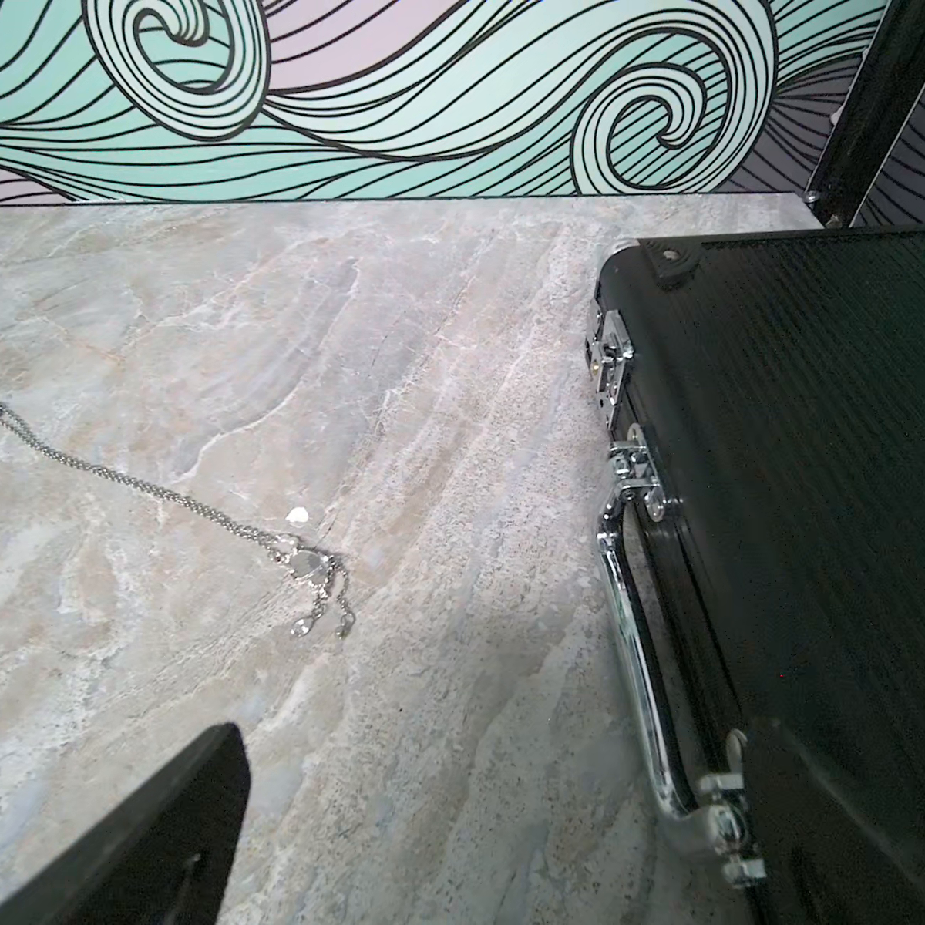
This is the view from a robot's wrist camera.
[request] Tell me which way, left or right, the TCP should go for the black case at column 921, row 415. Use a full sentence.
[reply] Relative to the gripper, the black case is on the right.
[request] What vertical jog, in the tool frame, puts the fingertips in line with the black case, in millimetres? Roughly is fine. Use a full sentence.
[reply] According to the wrist camera, the black case sits relative to the claw's center line at 26 millimeters up.
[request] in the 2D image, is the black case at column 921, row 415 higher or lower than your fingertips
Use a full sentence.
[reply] In the 2D image, the black case at column 921, row 415 appears higher than the fingertips.
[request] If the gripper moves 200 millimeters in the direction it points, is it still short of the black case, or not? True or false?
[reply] False.
